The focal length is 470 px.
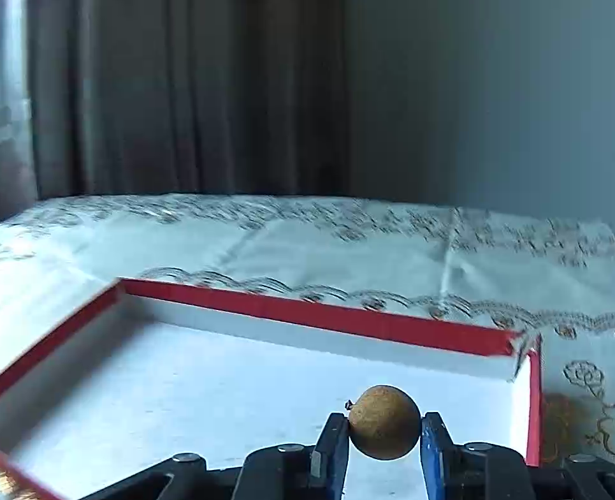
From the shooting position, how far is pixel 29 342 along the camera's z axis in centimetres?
35.3

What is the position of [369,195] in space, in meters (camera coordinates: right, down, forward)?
(0.174, -0.157, 1.355)

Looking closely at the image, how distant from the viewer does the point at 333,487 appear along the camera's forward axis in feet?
0.29

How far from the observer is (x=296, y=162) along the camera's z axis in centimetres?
129.8

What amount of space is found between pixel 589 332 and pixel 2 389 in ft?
1.43

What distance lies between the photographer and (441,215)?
575 mm

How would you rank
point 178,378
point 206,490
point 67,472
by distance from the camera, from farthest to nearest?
point 178,378 → point 67,472 → point 206,490

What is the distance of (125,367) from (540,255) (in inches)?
15.99

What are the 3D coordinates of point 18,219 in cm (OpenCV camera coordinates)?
(-46.5, -6.2, 66.3)

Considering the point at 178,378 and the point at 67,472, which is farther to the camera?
the point at 178,378

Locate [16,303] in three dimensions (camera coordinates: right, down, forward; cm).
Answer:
(-30.1, 4.3, 42.1)

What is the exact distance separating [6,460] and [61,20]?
792 mm

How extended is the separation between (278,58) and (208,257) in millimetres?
848

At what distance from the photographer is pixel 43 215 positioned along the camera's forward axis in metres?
0.67

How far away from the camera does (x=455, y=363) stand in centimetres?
28.5

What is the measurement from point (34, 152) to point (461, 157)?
3.134 feet

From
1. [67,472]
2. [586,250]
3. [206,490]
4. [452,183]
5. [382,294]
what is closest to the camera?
[206,490]

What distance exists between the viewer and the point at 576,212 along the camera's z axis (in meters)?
0.99

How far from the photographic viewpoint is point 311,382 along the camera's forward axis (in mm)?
290

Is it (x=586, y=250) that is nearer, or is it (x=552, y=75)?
(x=586, y=250)

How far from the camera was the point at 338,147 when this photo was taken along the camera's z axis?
4.436 ft

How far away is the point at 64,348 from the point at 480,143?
3.384 feet

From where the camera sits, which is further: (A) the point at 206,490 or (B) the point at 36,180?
(B) the point at 36,180
